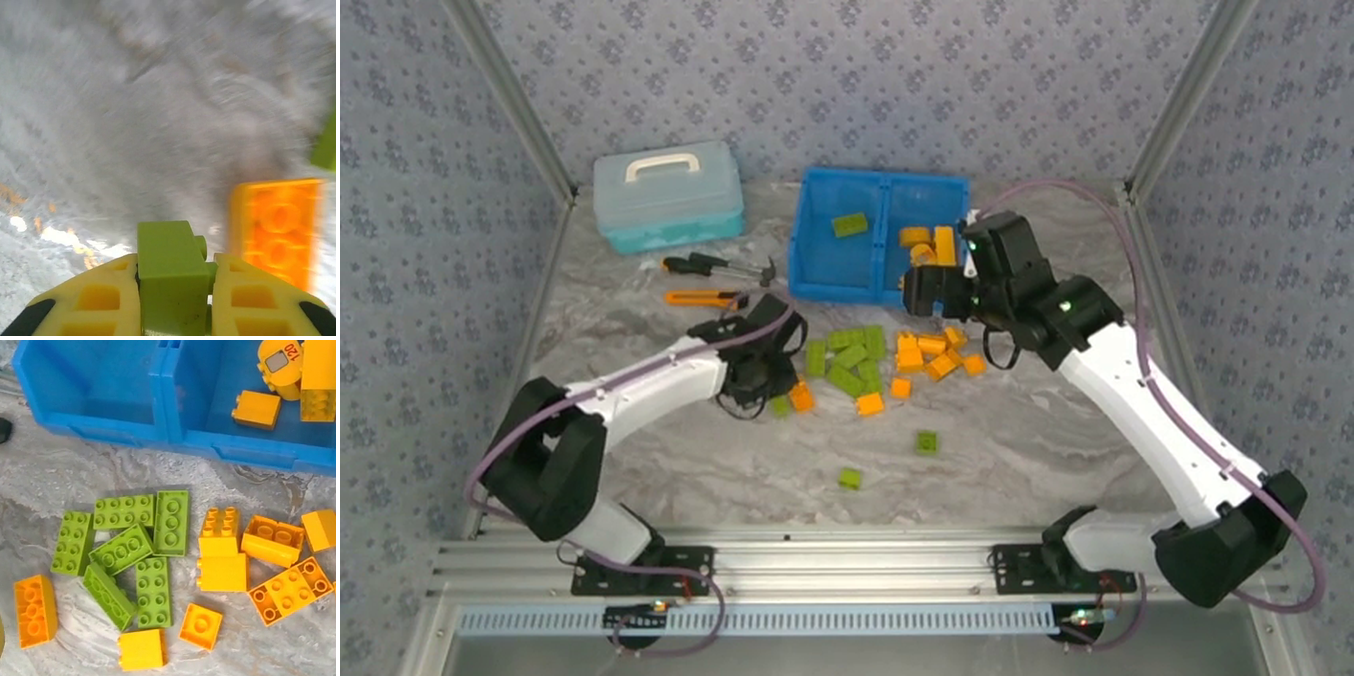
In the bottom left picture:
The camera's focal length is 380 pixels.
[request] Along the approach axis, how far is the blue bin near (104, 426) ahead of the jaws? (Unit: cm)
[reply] 28.1 cm
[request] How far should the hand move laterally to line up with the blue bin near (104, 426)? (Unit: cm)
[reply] 7.5 cm to the left
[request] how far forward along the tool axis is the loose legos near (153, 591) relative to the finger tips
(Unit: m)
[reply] 0.201 m
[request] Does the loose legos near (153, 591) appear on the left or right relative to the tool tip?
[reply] Left
